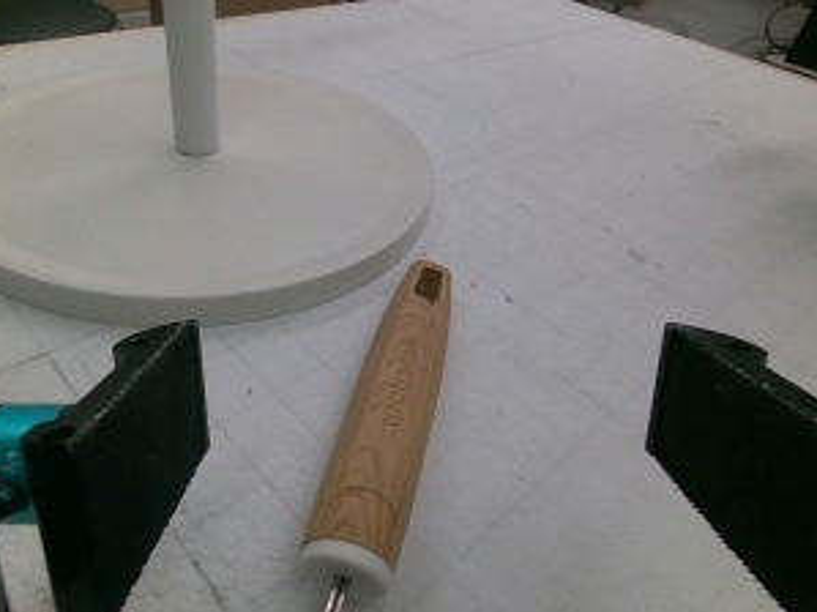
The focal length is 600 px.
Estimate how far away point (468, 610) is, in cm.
13.9
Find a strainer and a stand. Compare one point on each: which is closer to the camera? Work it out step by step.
Strainer: pixel (386, 427), depth ≈ 15.1 cm
Stand: pixel (176, 192), depth ≈ 23.7 cm
Compare the depths: 15.1 < 23.7
Closer to the camera: strainer
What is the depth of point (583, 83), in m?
0.424
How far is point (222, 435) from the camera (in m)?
0.167
